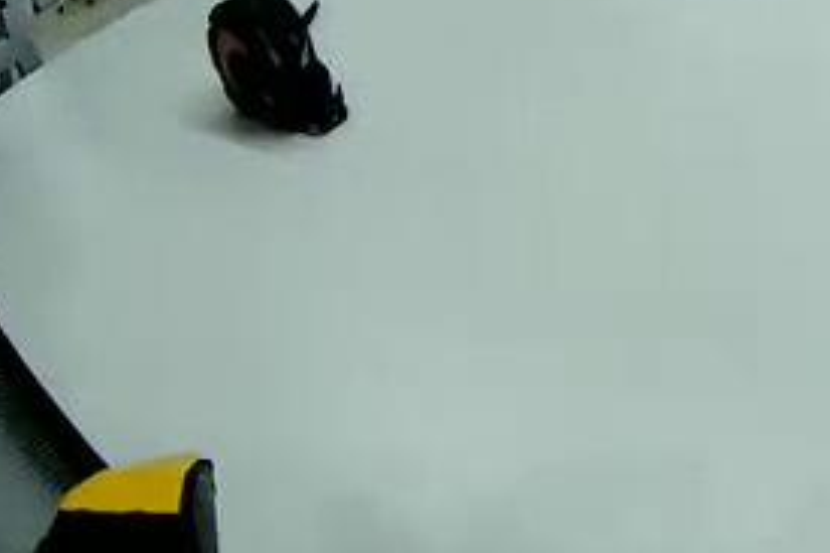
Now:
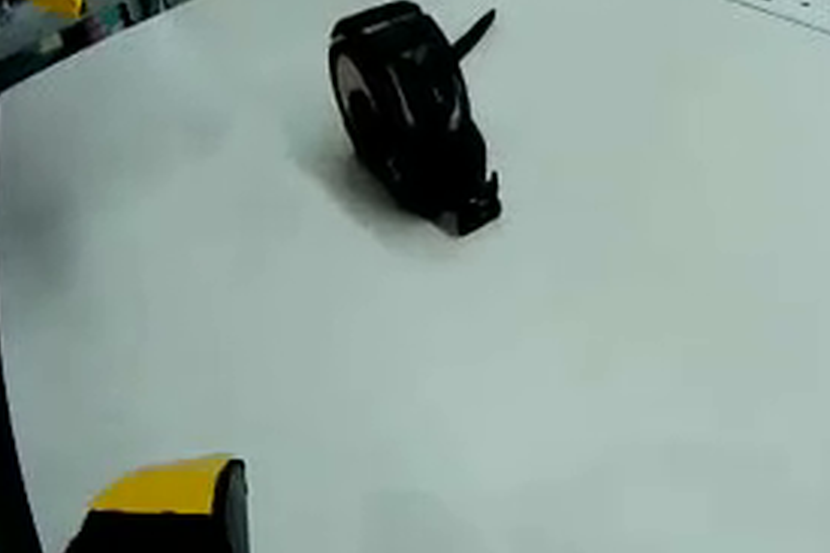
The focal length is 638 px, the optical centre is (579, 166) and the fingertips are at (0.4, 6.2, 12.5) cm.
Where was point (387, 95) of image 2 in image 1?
[258, 48]
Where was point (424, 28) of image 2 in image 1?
[277, 0]
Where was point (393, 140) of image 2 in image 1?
[268, 79]
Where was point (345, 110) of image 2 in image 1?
[226, 75]
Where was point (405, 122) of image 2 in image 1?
[274, 64]
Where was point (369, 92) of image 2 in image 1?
[244, 48]
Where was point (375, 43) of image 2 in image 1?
[244, 14]
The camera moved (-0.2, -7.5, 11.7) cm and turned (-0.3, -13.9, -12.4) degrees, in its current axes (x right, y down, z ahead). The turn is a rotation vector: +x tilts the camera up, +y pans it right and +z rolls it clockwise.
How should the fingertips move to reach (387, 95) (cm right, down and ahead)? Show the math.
Same point in image 1: (258, 48)
Lens distortion: too large to triangulate
Depth ≈ 27.7 cm
Right of the camera ≈ -8.6 cm
Down from the camera ≈ -3.2 cm
From the fingertips = (right, down, depth) - fingertips = (-8.6, -3.2, 27.7) - (0.4, 6.2, 12.5) = (-9.0, -9.4, 15.2) cm
Between the fingers? no
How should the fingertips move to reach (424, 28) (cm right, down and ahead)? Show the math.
Same point in image 1: (277, 0)
Lens distortion: too large to triangulate
Depth ≈ 28.5 cm
Right of the camera ≈ -7.2 cm
Down from the camera ≈ -6.4 cm
From the fingertips = (right, down, depth) - fingertips = (-7.2, -6.4, 28.5) - (0.4, 6.2, 12.5) = (-7.6, -12.6, 16.0) cm
Between the fingers? no
